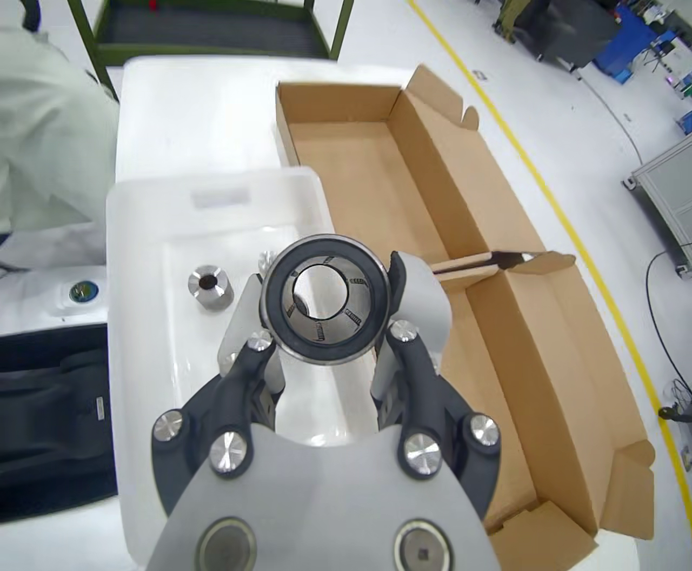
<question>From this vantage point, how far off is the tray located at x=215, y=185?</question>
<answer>0.261 m.</answer>
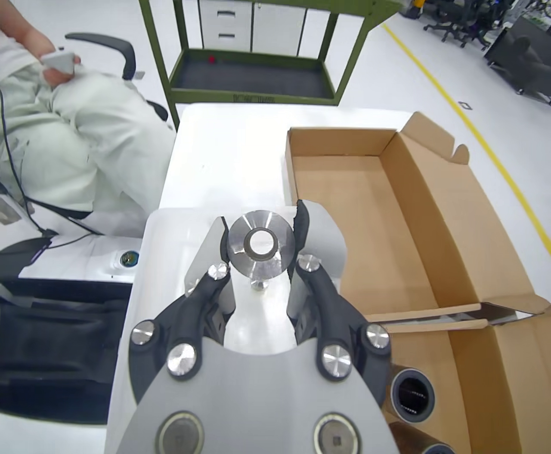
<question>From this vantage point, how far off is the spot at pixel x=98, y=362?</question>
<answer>0.497 m.</answer>
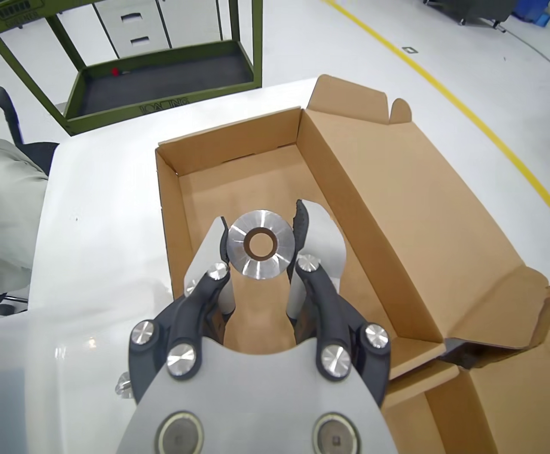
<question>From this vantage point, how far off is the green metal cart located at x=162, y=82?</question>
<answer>0.759 m.</answer>
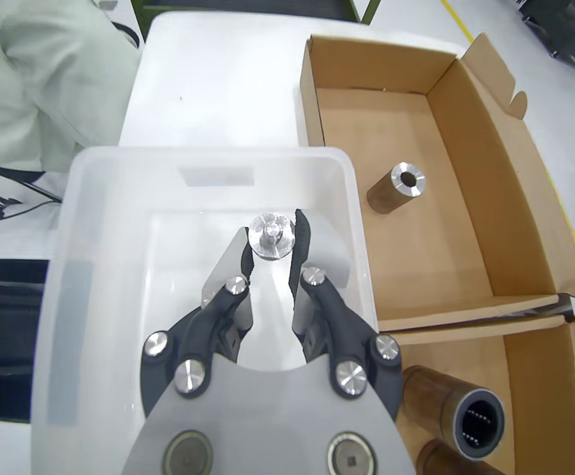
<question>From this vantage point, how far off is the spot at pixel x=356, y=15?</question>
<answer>0.630 m.</answer>
